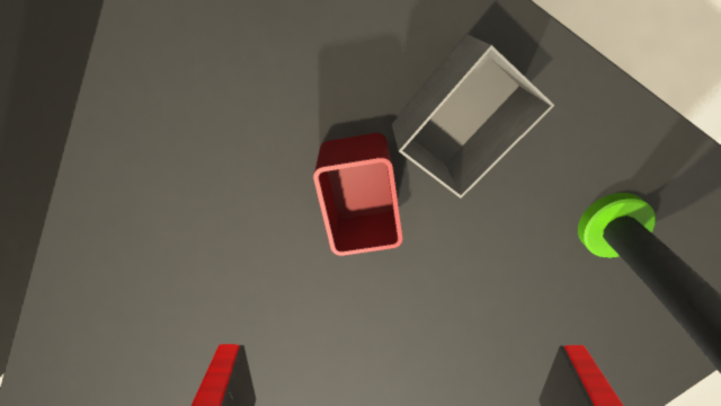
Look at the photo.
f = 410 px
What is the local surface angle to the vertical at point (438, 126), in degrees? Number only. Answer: 90
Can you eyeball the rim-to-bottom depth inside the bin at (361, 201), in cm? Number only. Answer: 7.4
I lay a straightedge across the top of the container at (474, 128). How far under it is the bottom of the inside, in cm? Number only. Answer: 8.4
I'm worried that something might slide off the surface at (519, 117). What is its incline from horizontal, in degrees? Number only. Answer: 90
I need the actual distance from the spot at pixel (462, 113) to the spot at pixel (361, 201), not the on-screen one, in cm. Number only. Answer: 16.2
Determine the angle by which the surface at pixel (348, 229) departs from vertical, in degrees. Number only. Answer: 0
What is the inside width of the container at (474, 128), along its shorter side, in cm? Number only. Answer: 8.1
